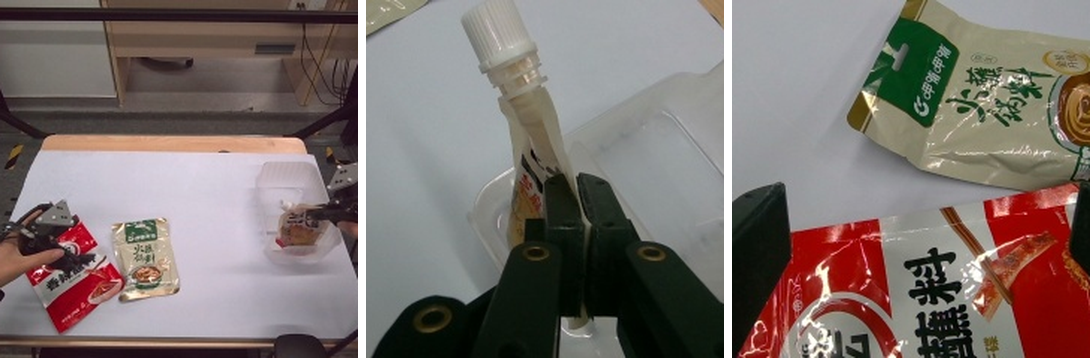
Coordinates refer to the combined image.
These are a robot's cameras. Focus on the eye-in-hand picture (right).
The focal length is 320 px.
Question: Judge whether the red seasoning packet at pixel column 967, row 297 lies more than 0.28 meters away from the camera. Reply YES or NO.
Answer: NO.

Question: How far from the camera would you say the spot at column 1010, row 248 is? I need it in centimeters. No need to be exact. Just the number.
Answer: 16

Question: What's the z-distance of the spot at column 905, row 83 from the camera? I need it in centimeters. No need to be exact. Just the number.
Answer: 20

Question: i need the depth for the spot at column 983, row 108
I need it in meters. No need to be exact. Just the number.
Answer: 0.20

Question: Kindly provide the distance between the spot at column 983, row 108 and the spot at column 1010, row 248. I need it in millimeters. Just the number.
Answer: 89

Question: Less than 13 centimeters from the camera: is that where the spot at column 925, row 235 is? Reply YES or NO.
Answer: NO.

